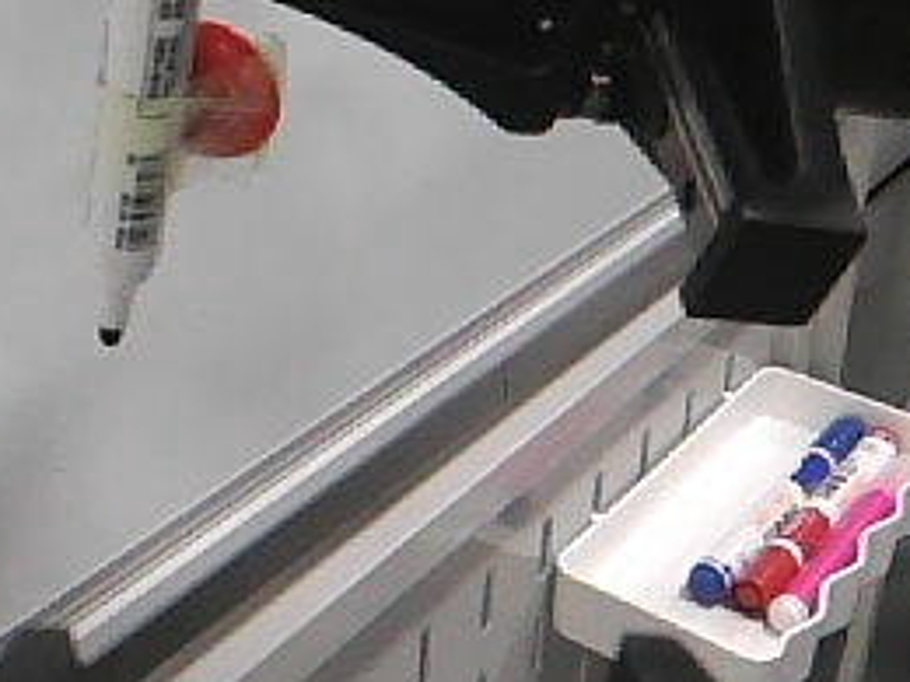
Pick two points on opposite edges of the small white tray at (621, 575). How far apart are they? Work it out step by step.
Physical span ≈ 9.6 cm
Opposite edges: (663, 462), (852, 606)
Span in pixels = √((852 - 663)² + (606 - 462)²) = 238 px
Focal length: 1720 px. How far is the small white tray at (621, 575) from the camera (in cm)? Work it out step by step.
Depth = focal length × physical span / span in pixels = 1720 × 9.6 / 238 = 69.4 cm
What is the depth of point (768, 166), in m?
0.231
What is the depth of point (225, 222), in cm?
39.4
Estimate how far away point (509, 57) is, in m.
0.264
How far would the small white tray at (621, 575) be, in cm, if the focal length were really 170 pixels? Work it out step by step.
Depth = focal length × physical span / span in pixels = 170 × 9.6 / 238 = 6.9 cm
